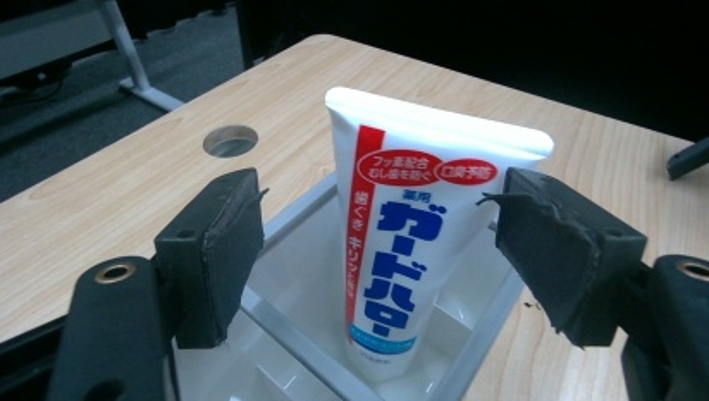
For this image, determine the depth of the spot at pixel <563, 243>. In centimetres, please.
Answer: About 7.4 centimetres
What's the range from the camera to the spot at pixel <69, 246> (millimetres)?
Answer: About 255 millimetres
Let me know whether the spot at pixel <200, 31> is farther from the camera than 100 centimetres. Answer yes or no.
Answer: Yes
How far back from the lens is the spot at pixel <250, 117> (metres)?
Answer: About 0.370 metres
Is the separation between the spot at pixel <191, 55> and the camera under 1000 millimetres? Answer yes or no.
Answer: No
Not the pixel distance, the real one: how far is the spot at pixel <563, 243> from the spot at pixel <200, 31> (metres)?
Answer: About 2.304 metres
